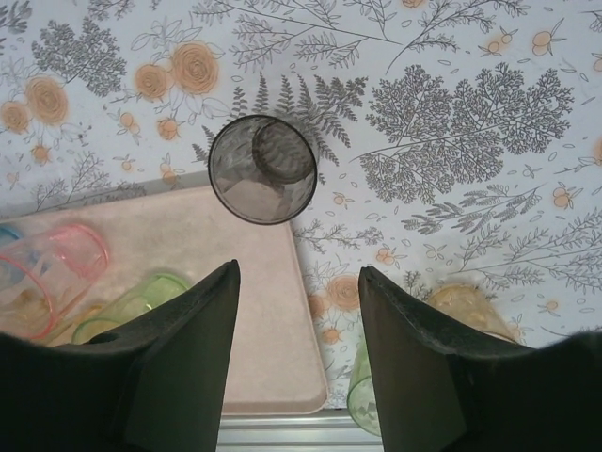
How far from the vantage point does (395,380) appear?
9.0 cm

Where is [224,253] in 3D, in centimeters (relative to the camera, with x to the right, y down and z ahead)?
(-7.5, 2.8, 35.6)

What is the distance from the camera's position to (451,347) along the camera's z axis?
2.64 inches

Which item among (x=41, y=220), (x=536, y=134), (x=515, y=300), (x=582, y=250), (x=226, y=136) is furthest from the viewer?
(x=41, y=220)

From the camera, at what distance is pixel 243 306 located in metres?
0.376

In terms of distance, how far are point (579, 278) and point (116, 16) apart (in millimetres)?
438

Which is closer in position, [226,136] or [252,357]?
[226,136]

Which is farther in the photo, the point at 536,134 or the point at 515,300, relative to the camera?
the point at 515,300

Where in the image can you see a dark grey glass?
(262, 169)

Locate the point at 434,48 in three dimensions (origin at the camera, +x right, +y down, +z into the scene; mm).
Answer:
(94, -126, 263)

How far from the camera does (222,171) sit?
0.854 ft

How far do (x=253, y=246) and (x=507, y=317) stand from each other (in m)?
0.242

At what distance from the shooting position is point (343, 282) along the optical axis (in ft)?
1.145

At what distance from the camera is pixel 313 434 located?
0.437 metres

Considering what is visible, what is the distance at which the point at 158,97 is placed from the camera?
31.2 cm

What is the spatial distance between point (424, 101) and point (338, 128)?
0.068m

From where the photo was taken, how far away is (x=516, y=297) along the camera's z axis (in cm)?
32.6

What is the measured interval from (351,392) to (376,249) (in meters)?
0.122
